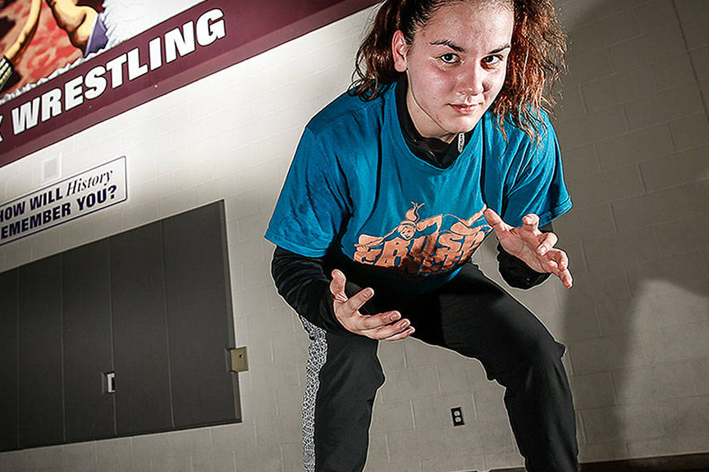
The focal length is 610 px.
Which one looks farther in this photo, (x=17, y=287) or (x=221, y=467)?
(x=17, y=287)

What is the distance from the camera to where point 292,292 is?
1230 mm

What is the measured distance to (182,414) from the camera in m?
4.16

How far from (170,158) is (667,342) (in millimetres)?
3650

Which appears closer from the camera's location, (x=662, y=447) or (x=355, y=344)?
(x=355, y=344)

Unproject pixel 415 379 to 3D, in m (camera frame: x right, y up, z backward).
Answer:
(0.36, -0.85, -3.53)

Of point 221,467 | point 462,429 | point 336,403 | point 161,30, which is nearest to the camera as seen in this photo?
point 336,403

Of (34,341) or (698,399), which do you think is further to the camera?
(34,341)

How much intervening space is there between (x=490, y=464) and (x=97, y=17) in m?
4.63

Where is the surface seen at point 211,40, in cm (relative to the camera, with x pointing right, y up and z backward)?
(-102, 140, -460)

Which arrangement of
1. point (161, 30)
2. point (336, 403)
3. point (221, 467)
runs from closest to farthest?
point (336, 403) < point (221, 467) < point (161, 30)

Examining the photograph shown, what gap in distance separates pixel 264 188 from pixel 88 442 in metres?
2.34

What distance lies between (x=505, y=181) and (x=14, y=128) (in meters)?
5.37

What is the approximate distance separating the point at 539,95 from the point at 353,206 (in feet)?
1.65

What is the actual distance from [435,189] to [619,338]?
215cm

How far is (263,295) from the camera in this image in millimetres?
4096

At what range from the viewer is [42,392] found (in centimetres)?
490

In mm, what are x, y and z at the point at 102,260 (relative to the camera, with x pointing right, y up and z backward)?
(-1915, -196, -4813)

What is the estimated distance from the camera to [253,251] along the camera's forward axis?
4208mm

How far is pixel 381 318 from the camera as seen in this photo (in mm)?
1029

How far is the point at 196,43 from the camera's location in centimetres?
467

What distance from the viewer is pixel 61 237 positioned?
17.1 ft

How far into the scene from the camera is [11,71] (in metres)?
5.66
